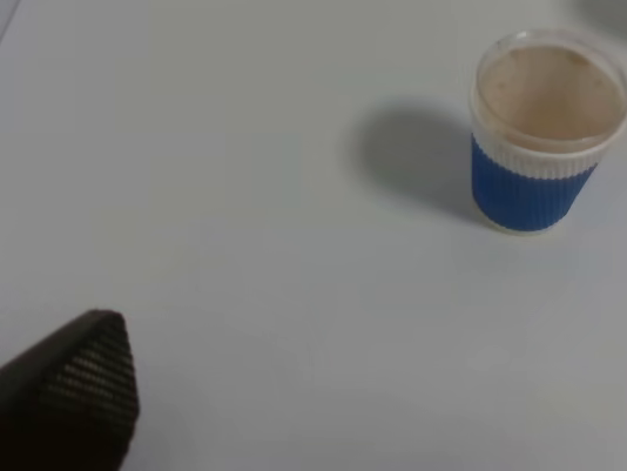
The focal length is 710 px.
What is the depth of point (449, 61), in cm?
49.3
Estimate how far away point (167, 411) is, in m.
0.342
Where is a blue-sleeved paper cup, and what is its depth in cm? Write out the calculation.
Position in the image: (552, 95)
Endpoints: (477, 204), (588, 42)
Apparent span = sqrt((588 - 477)^2 + (204 - 42)^2) = 196 px
Actual span: about 10.8 cm
Distance from the camera = focal length * actual span / apparent span = 710 * 10.8 / 196 = 39.1 cm
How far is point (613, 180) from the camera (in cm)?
42.7
